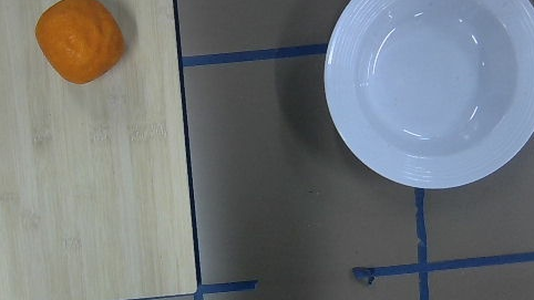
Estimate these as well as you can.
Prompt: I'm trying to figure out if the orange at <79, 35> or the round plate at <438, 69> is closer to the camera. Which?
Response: The orange, it seems.

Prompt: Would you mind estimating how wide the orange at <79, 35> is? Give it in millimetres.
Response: About 67 mm, judging by the image.

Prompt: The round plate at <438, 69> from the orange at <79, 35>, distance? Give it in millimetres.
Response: It comes to 352 mm.

